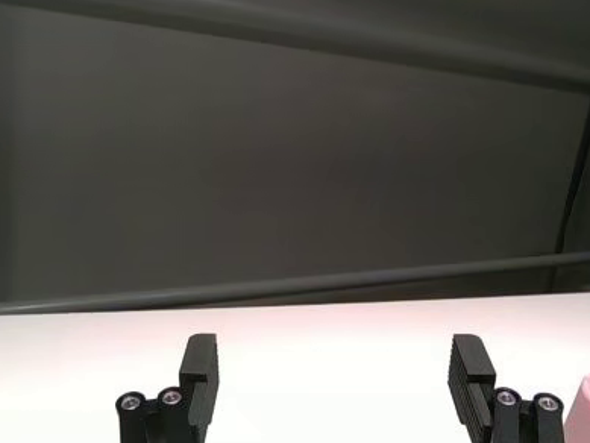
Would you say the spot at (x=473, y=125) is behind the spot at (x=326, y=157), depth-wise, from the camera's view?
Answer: Yes.
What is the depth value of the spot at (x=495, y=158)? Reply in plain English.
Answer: It's about 124.4 centimetres away.
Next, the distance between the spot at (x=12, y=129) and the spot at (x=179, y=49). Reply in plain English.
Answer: About 24.7 centimetres apart.
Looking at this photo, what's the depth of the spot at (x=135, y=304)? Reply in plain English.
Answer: That's 72.5 centimetres.
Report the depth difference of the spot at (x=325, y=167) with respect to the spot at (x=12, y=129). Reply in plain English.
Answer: My estimate is 26.3 centimetres.
